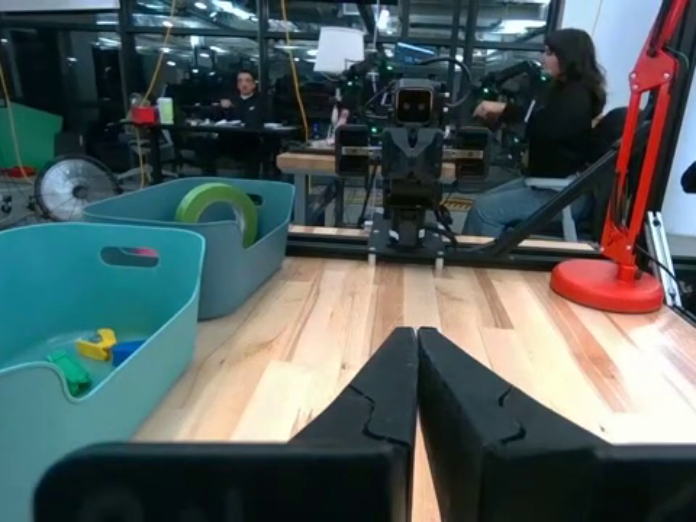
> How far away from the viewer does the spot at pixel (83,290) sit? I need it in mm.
482 mm
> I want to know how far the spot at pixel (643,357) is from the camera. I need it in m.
0.484 m
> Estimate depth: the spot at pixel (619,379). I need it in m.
0.443 m
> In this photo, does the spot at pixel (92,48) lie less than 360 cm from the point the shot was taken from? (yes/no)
No
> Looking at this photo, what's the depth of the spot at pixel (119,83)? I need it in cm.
467.6 cm
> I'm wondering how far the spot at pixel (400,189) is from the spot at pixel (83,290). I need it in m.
0.433 m
